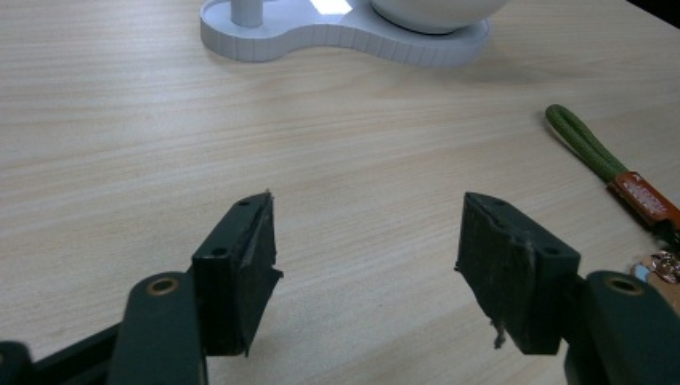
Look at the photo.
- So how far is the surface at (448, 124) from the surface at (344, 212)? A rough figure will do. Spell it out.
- Ten centimetres.
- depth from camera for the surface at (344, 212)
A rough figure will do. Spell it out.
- Sixteen centimetres.
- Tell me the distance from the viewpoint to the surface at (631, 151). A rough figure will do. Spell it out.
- Twenty-four centimetres.
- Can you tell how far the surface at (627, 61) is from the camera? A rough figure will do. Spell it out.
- Thirty-six centimetres.
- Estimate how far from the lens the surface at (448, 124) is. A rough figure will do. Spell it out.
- Twenty-two centimetres.
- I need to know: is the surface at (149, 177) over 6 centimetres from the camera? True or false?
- True.
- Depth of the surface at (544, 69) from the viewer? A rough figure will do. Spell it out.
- Thirty centimetres.
